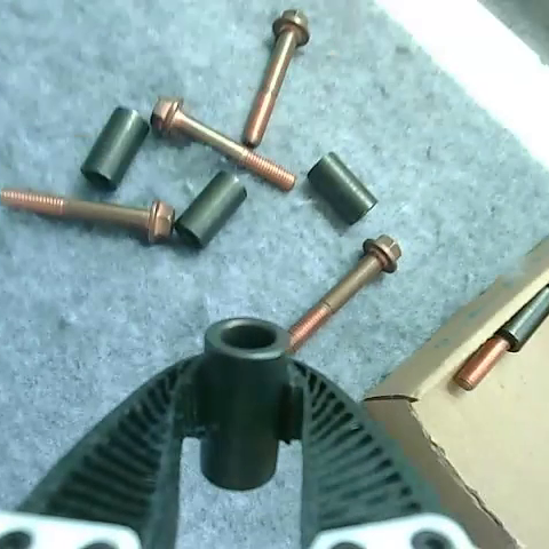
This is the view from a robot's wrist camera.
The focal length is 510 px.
the dark cylindrical metal sleeve seen at <121, 137> longest visible dimension: 3.8 cm
the dark cylindrical metal sleeve seen at <121, 137> depth estimate: 23.3 cm
the cardboard box seen at <520, 454> depth value: 25.0 cm
